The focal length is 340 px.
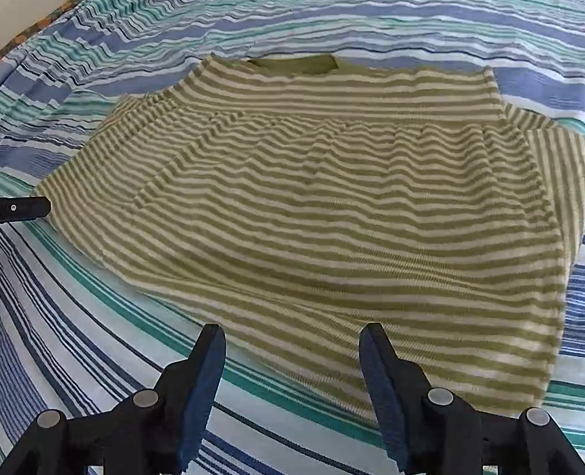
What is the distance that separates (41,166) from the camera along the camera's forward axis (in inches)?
15.42

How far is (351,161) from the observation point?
217mm

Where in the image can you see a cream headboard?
[6,1]

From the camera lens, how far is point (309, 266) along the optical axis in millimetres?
178

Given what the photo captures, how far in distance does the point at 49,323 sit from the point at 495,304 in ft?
0.911

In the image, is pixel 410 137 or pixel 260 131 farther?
pixel 260 131

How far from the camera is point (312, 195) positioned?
210 mm

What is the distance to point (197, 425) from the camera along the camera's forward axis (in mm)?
75

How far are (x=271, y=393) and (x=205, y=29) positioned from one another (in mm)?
635

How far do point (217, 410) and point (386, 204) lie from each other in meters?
0.140

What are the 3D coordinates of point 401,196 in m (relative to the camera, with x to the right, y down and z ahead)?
(0.063, -0.024, 0.190)

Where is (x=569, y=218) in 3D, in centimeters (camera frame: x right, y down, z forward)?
(15.7, -1.1, 14.6)

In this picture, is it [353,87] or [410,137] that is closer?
[410,137]

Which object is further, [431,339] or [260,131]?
[260,131]

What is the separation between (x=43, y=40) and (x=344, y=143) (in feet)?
3.034

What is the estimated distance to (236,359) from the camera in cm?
15.2

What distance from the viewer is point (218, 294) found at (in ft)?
0.593

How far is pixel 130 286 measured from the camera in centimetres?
19.8
